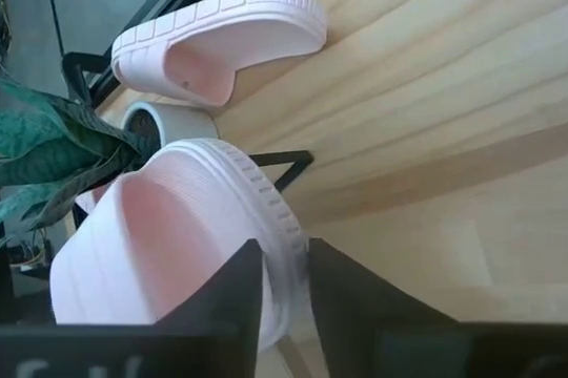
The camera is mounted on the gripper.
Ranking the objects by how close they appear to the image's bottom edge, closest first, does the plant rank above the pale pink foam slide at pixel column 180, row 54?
yes
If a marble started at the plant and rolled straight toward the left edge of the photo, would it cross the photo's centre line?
no
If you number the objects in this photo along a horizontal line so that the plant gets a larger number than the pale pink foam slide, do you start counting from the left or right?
right
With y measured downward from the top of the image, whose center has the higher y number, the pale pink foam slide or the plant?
the plant
